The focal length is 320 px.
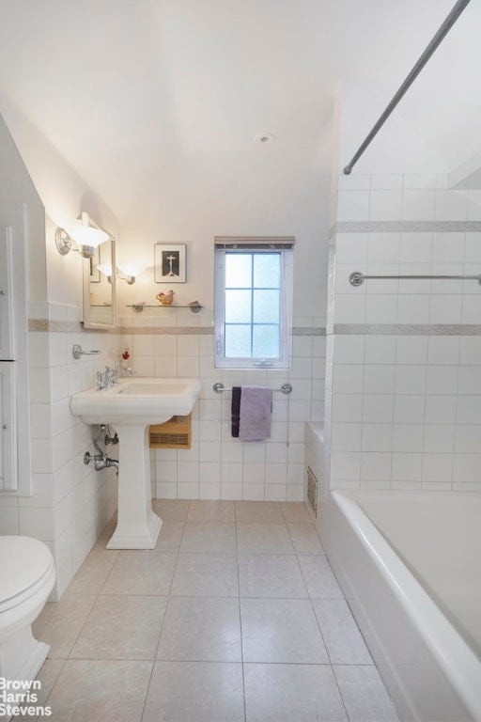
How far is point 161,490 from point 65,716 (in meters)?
1.46

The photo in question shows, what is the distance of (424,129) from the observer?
5.23 ft

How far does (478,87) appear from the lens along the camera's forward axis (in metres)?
1.47

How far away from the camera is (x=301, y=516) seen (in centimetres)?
227

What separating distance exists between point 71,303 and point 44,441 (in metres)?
0.70

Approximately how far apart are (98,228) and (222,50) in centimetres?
107

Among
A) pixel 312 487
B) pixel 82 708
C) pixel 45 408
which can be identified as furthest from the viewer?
pixel 312 487

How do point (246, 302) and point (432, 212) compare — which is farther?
point (246, 302)

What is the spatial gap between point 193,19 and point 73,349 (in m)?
1.52

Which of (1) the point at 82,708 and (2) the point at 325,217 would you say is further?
(2) the point at 325,217

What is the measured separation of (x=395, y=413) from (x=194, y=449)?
57.2 inches

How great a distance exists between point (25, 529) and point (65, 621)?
434 mm

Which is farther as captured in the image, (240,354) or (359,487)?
(240,354)

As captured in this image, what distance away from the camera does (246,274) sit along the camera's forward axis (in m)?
2.44

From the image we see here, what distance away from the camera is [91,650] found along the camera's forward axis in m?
1.26

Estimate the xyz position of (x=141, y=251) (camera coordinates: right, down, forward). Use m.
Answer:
(-0.73, -0.81, 2.37)

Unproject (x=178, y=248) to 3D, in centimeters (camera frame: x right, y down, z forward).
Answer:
(-46, -82, 234)

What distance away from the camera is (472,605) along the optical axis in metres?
1.40

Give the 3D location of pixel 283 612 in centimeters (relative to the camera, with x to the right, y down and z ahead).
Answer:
(19, 114, 145)

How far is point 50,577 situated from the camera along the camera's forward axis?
3.81ft

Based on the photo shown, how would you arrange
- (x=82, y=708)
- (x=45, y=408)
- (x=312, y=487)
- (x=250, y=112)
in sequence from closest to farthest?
(x=82, y=708)
(x=45, y=408)
(x=250, y=112)
(x=312, y=487)

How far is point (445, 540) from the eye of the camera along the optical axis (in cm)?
158

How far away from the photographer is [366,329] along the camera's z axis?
5.58ft
